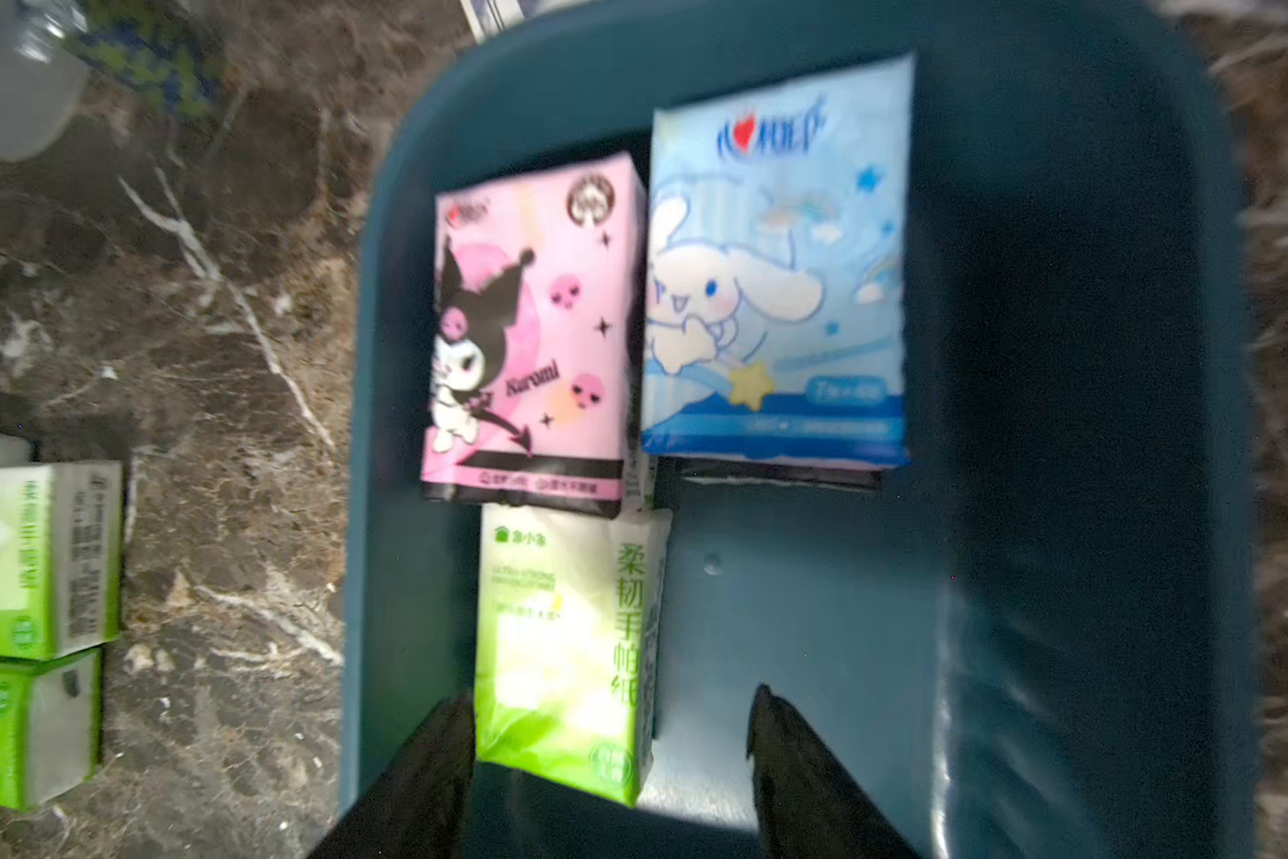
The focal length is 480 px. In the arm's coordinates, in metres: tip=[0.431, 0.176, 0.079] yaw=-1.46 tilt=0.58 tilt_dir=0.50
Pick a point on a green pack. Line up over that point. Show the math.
Green pack: at (564, 639)
Going straight down, the gripper lands at: (640, 653)
Gap right in the image ≈ -0.021 m
Gap up in the image ≈ 0.002 m
Image right, in the arm's axes = (cos(yaw), sin(yaw)) = (cos(-1.46), sin(-1.46)) = (0.111, -0.994)
Image up, in the arm's axes = (-sin(yaw), cos(yaw)) = (0.994, 0.111)
Move = gap right × image right + gap up × image up = -0.021 × (0.111, -0.994) + 0.002 × (0.994, 0.111) = (0.000, 0.021) m
Goal = tip + move = (0.431, 0.176) + (0.000, 0.021) = (0.431, 0.197) m
Length of the move = √(0.000² + 0.021²) = 0.021 m
Lined up before moving (within 0.02 m)? 0.021 ≥ 0.02, so no
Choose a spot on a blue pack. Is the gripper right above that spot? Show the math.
Blue pack: at (772, 282)
Going straight down, the gripper lands at: (640, 653)
Gap right in the image ≈ 0.033 m
Gap up in the image ≈ 0.082 m
Image right, in the arm's axes = (cos(yaw), sin(yaw)) = (cos(-1.46), sin(-1.46)) = (0.111, -0.994)
Image up, in the arm's axes = (-sin(yaw), cos(yaw)) = (0.994, 0.111)
Move = gap right × image right + gap up × image up = 0.033 × (0.111, -0.994) + 0.082 × (0.994, 0.111) = (0.085, -0.024) m
Goal = tip + move = (0.431, 0.176) + (0.085, -0.024) = (0.516, 0.152) m
Length of the move = √(0.085² + (-0.024)²) = 0.088 m
Lined up (within 0.02 m)? 0.088 ≥ 0.02, so no
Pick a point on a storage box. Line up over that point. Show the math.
Storage box: at (817, 631)
Going straight down, the gripper lands at: (640, 653)
Gap right in the image ≈ 0.050 m
Gap up in the image ≈ 0.000 m
Image right, in the arm's axes = (cos(yaw), sin(yaw)) = (cos(-1.46), sin(-1.46)) = (0.111, -0.994)
Image up, in the arm's axes = (-sin(yaw), cos(yaw)) = (0.994, 0.111)
Move = gap right × image right + gap up × image up = 0.050 × (0.111, -0.994) + 0.000 × (0.994, 0.111) = (0.006, -0.050) m
Goal = tip + move = (0.431, 0.176) + (0.006, -0.050) = (0.437, 0.126) m
Length of the move = √(0.006² + (-0.050)²) = 0.050 m
Lined up before moving (within 0.02 m)? 0.050 ≥ 0.02, so no
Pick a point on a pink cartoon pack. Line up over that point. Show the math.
Pink cartoon pack: at (528, 334)
Going straight down, the gripper lands at: (640, 653)
Gap right in the image ≈ -0.020 m
Gap up in the image ≈ 0.075 m
Image right, in the arm's axes = (cos(yaw), sin(yaw)) = (cos(-1.46), sin(-1.46)) = (0.111, -0.994)
Image up, in the arm's axes = (-sin(yaw), cos(yaw)) = (0.994, 0.111)
Move = gap right × image right + gap up × image up = -0.020 × (0.111, -0.994) + 0.075 × (0.994, 0.111) = (0.072, 0.028) m
Goal = tip + move = (0.431, 0.176) + (0.072, 0.028) = (0.503, 0.204) m
Length of the move = √(0.072² + 0.028²) = 0.077 m
Lined up before moving (within 0.02 m)? 0.077 ≥ 0.02, so no
